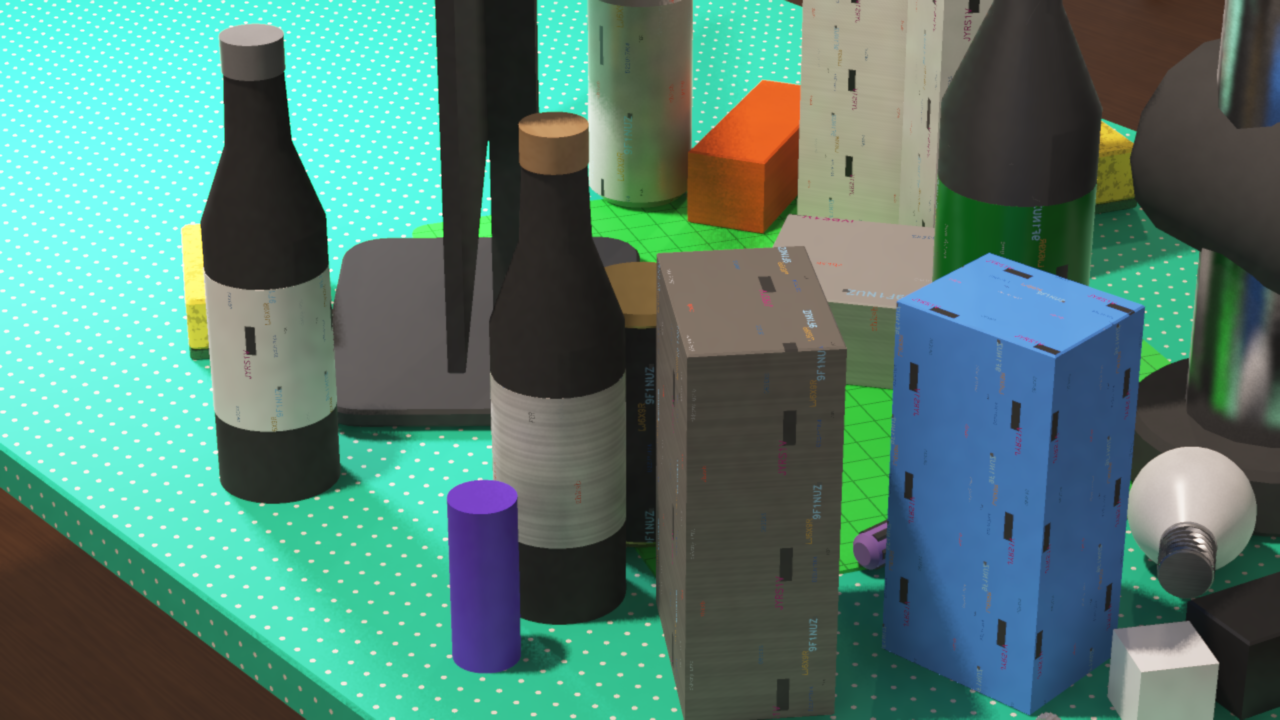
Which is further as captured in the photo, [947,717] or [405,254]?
[405,254]

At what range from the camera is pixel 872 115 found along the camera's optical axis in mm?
1623

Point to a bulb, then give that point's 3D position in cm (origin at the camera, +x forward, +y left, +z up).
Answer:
[1191,516], at (127.9, -24.9, -7.1)

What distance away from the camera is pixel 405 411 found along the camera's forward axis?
1443 millimetres

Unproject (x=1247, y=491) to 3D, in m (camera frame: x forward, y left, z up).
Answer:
(1.297, -0.279, -0.060)

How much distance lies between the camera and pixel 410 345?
150.9 cm

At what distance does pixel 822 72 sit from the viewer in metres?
1.625

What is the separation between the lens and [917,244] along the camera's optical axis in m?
1.533

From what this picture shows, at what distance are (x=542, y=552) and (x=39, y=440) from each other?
318 millimetres

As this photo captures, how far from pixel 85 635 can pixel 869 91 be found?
4.582 ft

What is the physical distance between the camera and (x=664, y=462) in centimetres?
123.0

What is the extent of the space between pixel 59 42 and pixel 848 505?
2.725 feet

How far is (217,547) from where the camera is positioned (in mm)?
1342

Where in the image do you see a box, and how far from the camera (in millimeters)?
(1009, 478), 1174 millimeters

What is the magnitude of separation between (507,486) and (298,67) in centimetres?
75.7

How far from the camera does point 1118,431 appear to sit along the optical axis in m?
1.194

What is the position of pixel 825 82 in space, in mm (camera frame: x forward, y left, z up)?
(1627, -107, 160)

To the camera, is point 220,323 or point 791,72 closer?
point 220,323

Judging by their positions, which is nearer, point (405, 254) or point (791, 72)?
point (405, 254)
